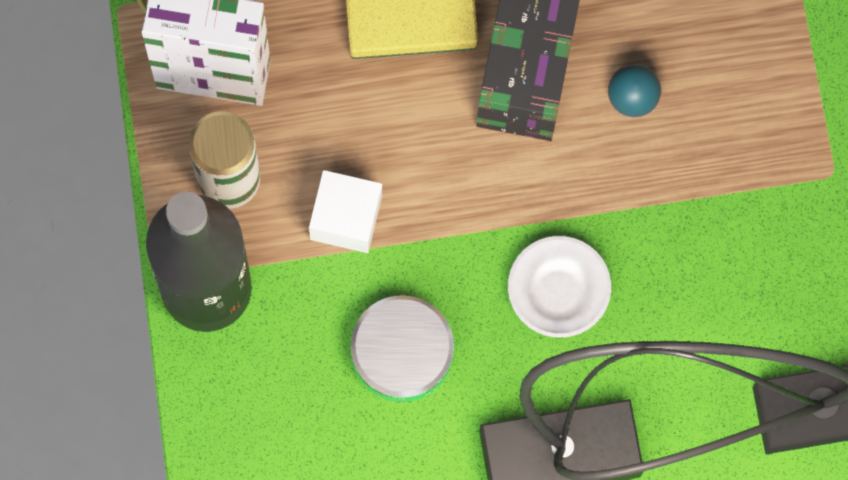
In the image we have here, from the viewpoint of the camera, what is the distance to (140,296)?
3.849 meters

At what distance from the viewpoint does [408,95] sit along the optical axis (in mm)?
2923

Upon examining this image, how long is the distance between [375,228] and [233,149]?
0.179 meters

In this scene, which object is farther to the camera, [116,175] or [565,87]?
[116,175]

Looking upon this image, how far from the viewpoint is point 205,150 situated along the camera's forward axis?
277.4cm

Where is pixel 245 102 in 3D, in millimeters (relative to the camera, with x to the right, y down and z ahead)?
(-151, -116, 2917)

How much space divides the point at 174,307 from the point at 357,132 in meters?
0.233

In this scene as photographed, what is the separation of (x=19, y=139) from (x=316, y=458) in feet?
3.693

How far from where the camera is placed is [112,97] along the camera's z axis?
12.777ft

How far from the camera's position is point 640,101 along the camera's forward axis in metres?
2.883

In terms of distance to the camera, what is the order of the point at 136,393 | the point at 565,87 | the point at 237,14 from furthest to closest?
the point at 136,393 → the point at 565,87 → the point at 237,14

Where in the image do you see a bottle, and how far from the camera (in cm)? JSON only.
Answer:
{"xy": [199, 262], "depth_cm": 266.9}

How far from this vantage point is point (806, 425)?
2.829 meters

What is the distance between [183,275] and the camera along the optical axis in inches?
105.64

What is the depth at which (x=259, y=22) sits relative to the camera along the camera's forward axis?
9.010 feet

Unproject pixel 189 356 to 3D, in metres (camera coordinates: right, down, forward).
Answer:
(-0.195, 0.097, 2.876)

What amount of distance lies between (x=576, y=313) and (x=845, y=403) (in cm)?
23.5

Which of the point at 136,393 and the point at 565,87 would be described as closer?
the point at 565,87

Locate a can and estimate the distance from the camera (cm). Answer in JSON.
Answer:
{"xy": [402, 348], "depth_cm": 284.4}
